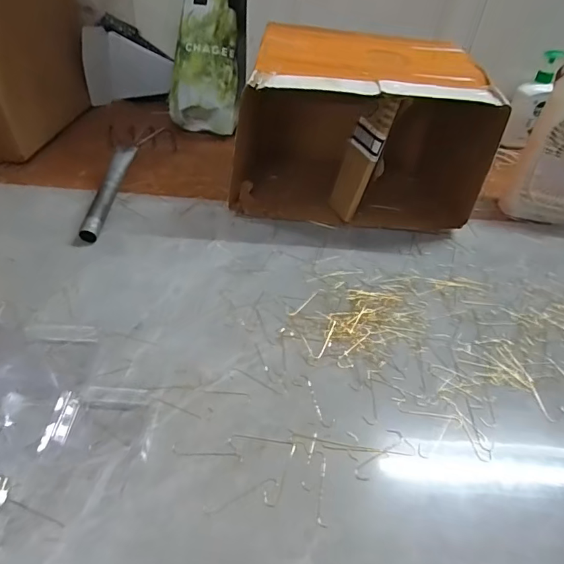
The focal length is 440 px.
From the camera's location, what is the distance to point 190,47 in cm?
79.2

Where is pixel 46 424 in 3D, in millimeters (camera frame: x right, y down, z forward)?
(-209, 127, 387)

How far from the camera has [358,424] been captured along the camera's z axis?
0.423 metres

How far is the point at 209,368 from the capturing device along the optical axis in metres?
0.454

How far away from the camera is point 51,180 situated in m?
0.727

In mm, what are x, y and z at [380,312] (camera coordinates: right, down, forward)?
(119, 36, 529)

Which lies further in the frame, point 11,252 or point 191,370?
point 11,252

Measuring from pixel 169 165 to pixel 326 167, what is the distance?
28.4 cm

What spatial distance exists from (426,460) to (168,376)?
263mm

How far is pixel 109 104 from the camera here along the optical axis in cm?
93.9

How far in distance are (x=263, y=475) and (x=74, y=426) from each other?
0.576 feet

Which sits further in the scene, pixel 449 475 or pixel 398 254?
pixel 398 254

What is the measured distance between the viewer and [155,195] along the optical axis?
0.700 m

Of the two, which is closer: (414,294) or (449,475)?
(449,475)

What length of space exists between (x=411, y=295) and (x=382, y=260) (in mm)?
75

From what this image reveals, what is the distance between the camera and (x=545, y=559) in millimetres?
350

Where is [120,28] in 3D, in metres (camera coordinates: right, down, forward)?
(-0.328, -0.514, 0.885)

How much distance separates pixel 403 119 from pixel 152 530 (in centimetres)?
72.3

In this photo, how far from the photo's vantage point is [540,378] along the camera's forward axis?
0.487 m

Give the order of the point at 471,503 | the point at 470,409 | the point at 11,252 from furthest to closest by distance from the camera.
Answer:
the point at 11,252 > the point at 470,409 > the point at 471,503

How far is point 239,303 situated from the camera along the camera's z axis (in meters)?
0.529

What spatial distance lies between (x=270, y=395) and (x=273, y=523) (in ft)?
0.388

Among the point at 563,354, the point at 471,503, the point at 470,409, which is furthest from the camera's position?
the point at 563,354
